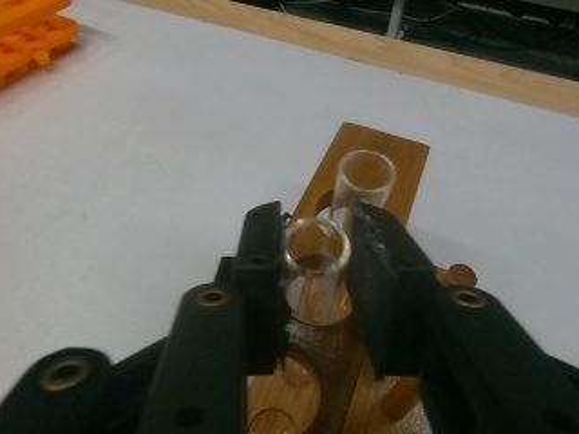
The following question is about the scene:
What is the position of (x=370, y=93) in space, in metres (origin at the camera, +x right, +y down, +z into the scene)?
(0.064, -0.099, 0.316)

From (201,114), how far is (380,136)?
7.09 inches

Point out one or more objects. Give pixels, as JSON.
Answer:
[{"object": "clear glass tube", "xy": [315, 252]}]

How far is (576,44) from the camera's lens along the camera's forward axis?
1.658 meters

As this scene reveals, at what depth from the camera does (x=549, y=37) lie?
1.691 m

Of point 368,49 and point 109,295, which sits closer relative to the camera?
point 109,295

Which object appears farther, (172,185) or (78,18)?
(78,18)

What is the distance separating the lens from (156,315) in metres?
0.191

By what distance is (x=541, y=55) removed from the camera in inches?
63.20

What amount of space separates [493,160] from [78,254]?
26.8cm

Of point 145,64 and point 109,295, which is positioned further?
point 145,64

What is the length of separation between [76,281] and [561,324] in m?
0.246

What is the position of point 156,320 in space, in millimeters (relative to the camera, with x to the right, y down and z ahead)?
(-65, 51, 189)

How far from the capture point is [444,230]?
231 mm

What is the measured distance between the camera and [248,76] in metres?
0.326

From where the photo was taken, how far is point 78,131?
0.277 metres

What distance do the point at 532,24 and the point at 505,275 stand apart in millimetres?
2016

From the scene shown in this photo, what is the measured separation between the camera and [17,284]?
0.651ft
